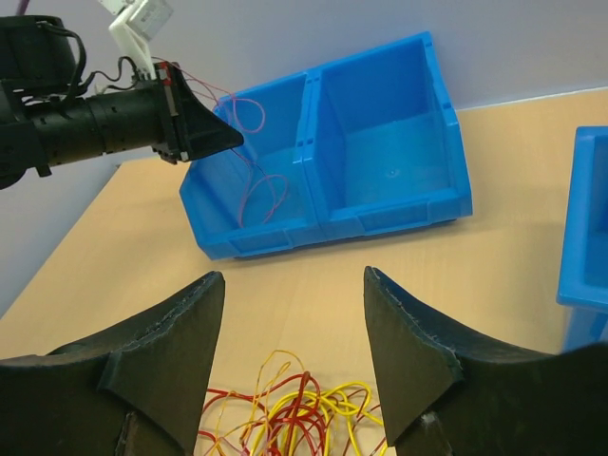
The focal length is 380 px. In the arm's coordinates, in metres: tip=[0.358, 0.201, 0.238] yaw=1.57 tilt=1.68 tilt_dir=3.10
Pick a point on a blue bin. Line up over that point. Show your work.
Blue bin: pixel (359, 132)
Going straight down, the gripper lands at: (403, 443)
Error right in the picture ~ 0.019 m (measured in the arm's xy plane; from this camera angle, the point appears left of the landing spot)
Error up in the picture ~ 0.410 m
Picture right, in the arm's axes = (cos(yaw), sin(yaw)) = (cos(1.57), sin(1.57)) = (0.001, 1.000)
Picture up, in the arm's axes = (-sin(yaw), cos(yaw)) = (-1.000, 0.001)
Move = error right * picture right + error up * picture up = 0.019 * (0.001, 1.000) + 0.410 * (-1.000, 0.001) = (-0.410, 0.019) m
Target = tip + move = (0.358, 0.201) + (-0.410, 0.019) = (-0.052, 0.220) m
Distance to move = sqrt((-0.410)**2 + 0.019**2) = 0.410 m
Lined up before moving (within 0.02 m)? 0.410 >= 0.02, so no
